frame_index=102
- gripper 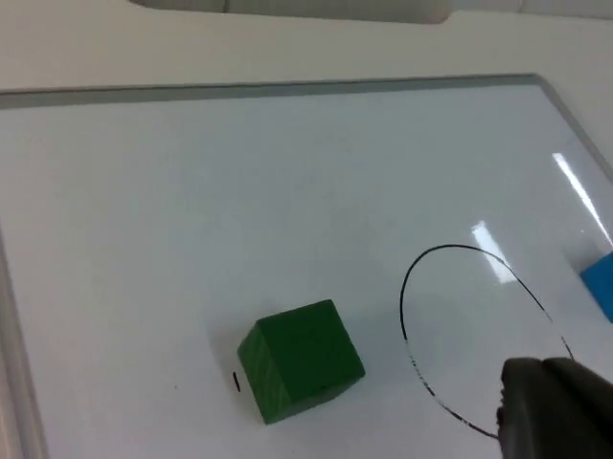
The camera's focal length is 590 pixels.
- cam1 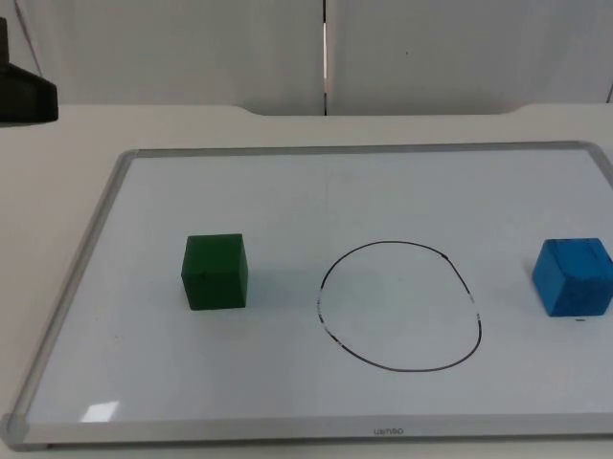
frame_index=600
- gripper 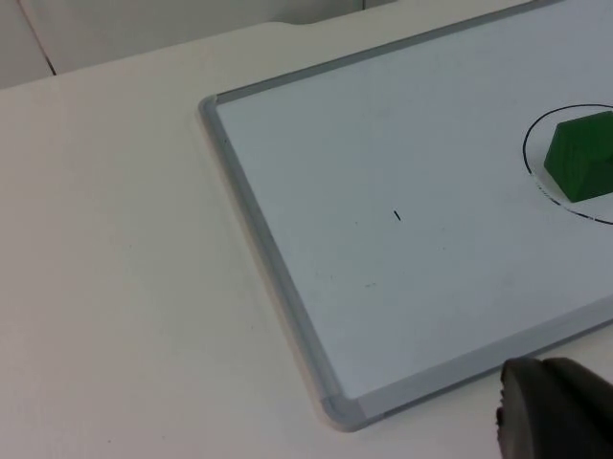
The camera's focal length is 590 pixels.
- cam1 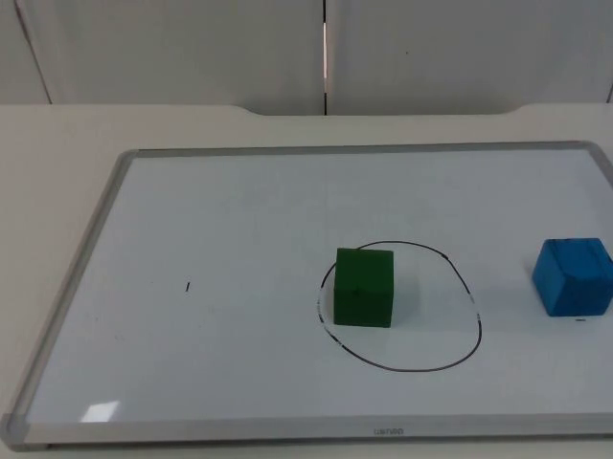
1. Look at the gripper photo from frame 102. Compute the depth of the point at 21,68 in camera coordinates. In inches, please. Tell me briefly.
Somewhere near 17.0 inches.
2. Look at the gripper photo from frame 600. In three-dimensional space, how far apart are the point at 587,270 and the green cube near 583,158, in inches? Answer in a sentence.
The distance is about 3.6 inches.
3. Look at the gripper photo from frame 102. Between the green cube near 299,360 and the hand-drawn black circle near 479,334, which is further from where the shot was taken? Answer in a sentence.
The hand-drawn black circle, it's more distant.
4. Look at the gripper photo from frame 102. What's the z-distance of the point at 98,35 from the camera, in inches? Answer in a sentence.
I'd say 18.7 inches.
